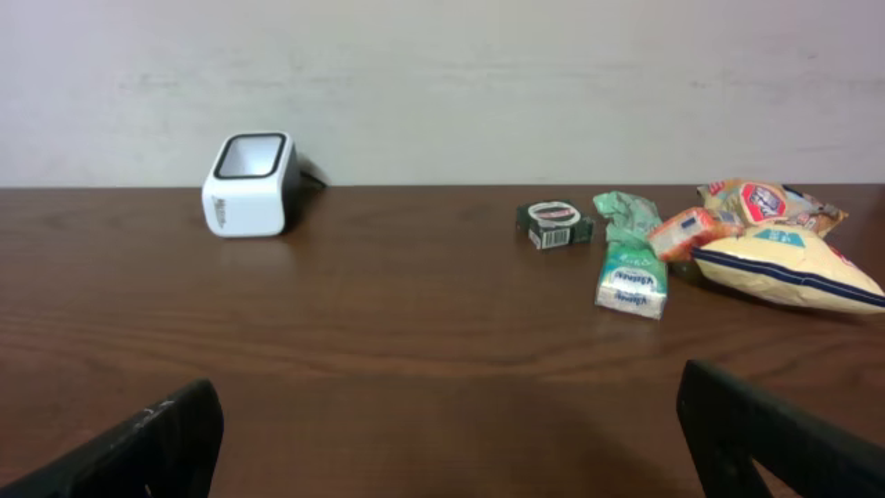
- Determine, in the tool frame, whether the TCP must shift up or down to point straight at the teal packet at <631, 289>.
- Down
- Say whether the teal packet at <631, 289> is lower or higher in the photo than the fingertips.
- Higher
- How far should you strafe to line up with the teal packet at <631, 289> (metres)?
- Right by 0.156 metres
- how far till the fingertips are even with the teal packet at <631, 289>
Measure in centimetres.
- ~24.7 centimetres
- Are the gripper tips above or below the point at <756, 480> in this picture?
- Above
